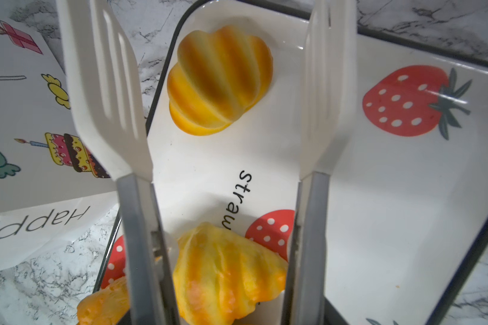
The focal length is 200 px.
Operator: which is closer to the gripper's fingertips, the tray located at column 390, row 200 or the croissant located at column 223, row 272? give the object's name.
Robot: the croissant
Operator: When the tray located at column 390, row 200 is moved to the ridged oval roll located at column 219, row 80, is the motion up or down in the image?
Robot: up
Operator: Which horizontal direction in the frame should the gripper slide to line up with the ridged oval roll located at column 219, row 80?
Robot: left
